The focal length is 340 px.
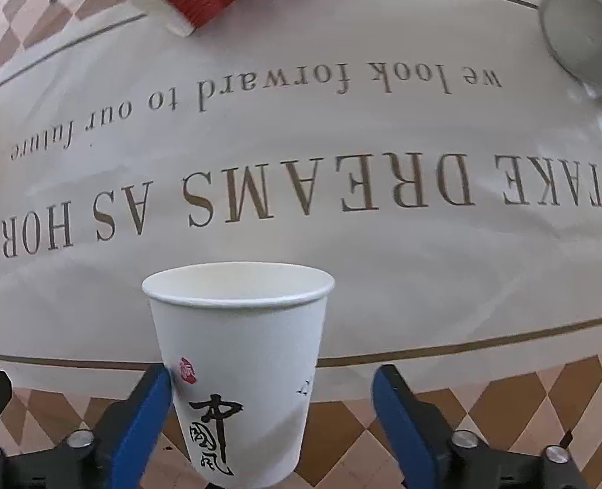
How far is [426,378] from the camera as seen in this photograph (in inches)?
5.30

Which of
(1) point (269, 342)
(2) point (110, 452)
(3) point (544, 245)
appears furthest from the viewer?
(3) point (544, 245)

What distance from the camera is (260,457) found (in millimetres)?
102

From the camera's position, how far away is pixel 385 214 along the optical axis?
0.135 metres

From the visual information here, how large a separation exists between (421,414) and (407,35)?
15.4 centimetres

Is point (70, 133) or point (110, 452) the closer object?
point (110, 452)

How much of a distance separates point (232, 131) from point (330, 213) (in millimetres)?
53

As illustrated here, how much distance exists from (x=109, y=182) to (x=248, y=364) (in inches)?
4.21

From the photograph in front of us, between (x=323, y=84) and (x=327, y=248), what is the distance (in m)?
0.070

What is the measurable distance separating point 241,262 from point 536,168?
0.469ft

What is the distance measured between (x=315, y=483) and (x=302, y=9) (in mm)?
226

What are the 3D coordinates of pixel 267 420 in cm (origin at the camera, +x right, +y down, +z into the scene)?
(-1.0, 5.6, 9.9)

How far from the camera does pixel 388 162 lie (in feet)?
0.442

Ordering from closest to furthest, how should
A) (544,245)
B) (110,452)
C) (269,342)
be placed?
(110,452)
(269,342)
(544,245)

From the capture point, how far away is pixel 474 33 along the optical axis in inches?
5.22

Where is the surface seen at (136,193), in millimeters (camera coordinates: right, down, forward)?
(-72, -24, 139)

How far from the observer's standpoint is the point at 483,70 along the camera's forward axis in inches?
5.23

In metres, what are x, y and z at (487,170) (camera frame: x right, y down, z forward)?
(0.082, -0.034, 0.133)

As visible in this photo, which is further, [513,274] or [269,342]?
[513,274]

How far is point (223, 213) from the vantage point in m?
0.137

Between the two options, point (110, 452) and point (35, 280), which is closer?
point (110, 452)

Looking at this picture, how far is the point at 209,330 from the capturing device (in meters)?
0.091

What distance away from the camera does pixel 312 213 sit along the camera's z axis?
5.36 inches
